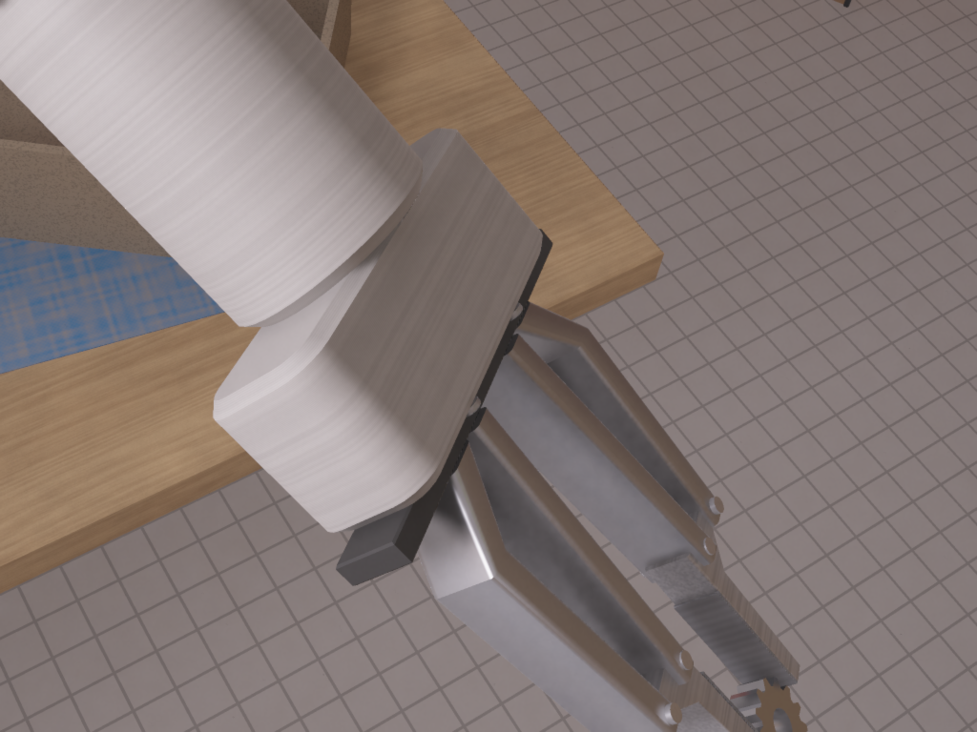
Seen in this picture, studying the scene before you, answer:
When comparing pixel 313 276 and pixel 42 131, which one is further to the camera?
pixel 42 131

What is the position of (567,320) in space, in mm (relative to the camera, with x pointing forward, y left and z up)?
(314, -19, 11)

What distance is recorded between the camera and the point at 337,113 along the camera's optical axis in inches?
9.74

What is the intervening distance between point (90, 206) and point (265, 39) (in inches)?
19.22

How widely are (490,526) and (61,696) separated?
135.4cm

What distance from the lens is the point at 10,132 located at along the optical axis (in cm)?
76.3

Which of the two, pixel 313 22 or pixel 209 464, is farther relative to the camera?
pixel 313 22

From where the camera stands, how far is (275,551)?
160.3cm

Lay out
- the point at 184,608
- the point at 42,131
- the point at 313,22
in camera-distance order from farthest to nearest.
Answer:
the point at 184,608, the point at 313,22, the point at 42,131

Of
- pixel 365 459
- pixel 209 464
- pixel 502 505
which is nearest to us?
pixel 365 459

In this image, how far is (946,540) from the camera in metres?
1.706

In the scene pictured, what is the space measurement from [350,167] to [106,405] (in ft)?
1.511

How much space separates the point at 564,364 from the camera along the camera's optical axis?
12.57 inches

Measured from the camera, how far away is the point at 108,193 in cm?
68.5

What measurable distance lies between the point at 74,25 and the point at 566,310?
0.539 m

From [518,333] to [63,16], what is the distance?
0.123 m

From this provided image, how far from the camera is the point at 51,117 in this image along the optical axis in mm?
242

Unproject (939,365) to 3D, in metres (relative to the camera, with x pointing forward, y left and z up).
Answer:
(1.870, -0.654, 0.001)

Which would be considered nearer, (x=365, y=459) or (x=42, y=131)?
(x=365, y=459)

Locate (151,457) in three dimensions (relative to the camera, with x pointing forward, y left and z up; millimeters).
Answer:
(655, 172, -47)

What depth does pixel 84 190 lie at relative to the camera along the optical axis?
2.247ft

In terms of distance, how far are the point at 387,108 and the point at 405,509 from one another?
0.596 meters

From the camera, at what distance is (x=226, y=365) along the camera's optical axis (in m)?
0.691
